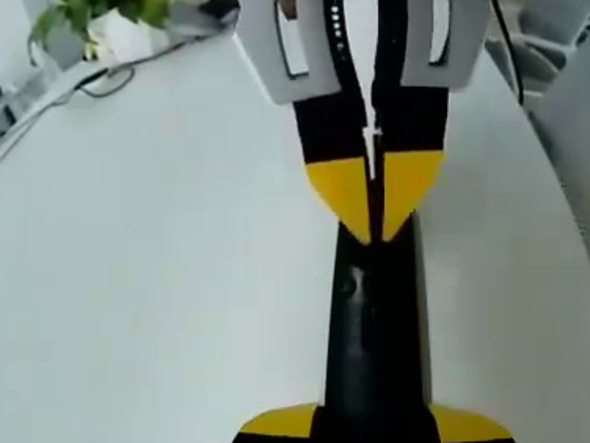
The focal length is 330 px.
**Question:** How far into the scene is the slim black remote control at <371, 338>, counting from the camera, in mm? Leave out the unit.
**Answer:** 123

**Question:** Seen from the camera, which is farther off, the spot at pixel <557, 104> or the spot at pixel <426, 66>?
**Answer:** spot at pixel <557, 104>

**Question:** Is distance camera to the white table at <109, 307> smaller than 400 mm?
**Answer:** yes

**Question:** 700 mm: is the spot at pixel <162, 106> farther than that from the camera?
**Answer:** no

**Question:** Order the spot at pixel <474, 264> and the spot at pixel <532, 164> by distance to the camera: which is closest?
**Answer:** spot at pixel <474, 264>

